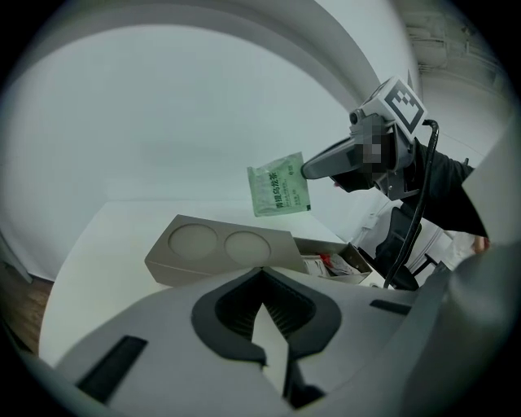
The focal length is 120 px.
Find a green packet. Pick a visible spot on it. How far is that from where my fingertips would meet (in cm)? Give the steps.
Where the fingertips would meet: pixel (269, 264), depth ~ 11.0 cm
Green packet: pixel (278, 184), depth ~ 17.6 cm
Ahead = object depth - fingertip depth = 17.6 - 11.0 = 6.6 cm
Right of the fingertips ~ 1.7 cm
Down from the fingertips ~ -8.8 cm
Distance = sqrt(ahead**2 + right**2 + down**2) = sqrt(6.6**2 + 1.7**2 + (-8.8)**2) = 11.1 cm
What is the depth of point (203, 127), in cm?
30.8
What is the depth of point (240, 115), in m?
0.333
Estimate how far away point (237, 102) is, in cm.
30.7
